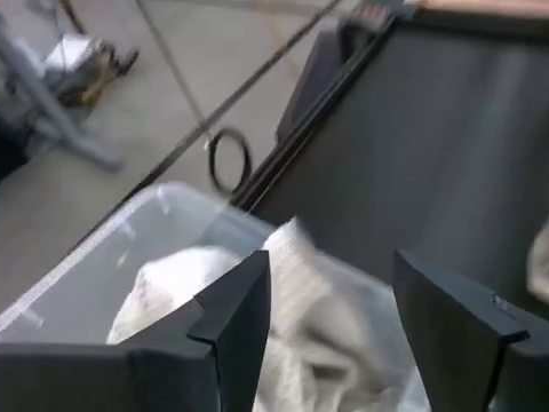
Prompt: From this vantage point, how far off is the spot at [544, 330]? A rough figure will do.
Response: 6 centimetres

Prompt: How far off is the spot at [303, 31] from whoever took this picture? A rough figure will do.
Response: 278 centimetres

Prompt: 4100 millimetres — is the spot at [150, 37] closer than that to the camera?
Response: yep

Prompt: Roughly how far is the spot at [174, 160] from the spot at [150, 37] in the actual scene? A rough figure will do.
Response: 173 centimetres

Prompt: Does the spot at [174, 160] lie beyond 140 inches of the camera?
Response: nope

